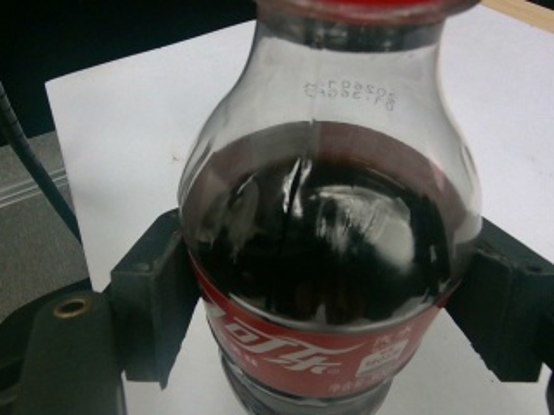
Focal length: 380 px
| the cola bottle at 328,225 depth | 0.067 m |
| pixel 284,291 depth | 0.069 m |
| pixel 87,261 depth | 0.245 m |
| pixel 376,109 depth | 0.065 m |
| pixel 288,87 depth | 0.067 m |
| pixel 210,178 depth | 0.075 m |
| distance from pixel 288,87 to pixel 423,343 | 0.172 m |
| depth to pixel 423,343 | 0.192 m |
